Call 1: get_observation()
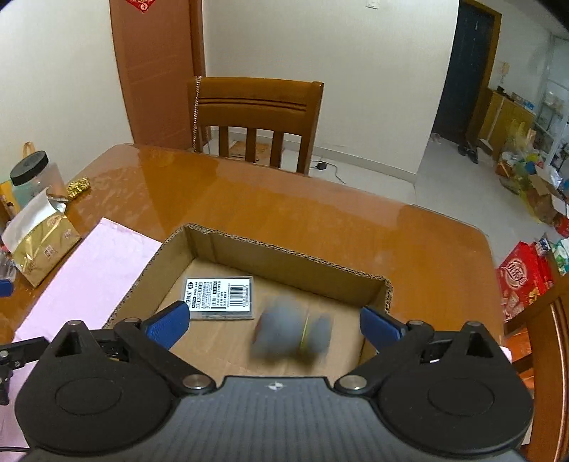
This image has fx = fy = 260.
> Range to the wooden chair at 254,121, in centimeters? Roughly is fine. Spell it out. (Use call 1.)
Sixty-nine centimetres.
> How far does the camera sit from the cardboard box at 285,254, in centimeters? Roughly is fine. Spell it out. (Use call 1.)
Twenty-nine centimetres.
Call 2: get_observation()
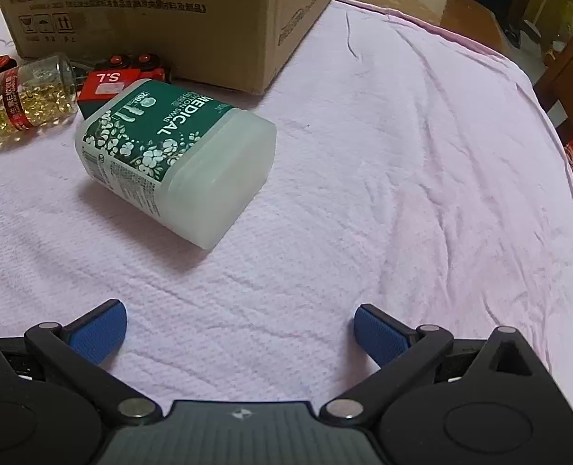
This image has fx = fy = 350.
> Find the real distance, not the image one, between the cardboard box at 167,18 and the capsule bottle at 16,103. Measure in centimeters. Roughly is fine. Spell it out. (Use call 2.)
Eleven centimetres.
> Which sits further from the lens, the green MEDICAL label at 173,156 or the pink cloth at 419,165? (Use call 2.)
The pink cloth.
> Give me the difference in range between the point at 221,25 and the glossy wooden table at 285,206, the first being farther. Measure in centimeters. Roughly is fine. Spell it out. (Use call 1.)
Ninety-eight centimetres.
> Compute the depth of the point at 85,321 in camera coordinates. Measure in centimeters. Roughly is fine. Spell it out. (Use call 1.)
Twenty-eight centimetres.
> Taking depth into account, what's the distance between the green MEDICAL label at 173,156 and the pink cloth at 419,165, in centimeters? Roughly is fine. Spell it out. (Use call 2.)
Fifteen centimetres.
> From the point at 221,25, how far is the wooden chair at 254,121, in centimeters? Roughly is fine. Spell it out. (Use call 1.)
One hundred fifty-one centimetres.
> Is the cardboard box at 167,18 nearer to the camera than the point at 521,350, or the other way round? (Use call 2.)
The point at 521,350.
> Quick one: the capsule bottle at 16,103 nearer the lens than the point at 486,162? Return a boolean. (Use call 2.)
True
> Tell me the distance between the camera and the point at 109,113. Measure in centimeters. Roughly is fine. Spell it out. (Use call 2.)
Fifteen centimetres.
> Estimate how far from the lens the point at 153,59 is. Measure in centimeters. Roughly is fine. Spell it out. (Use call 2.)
Twenty centimetres.
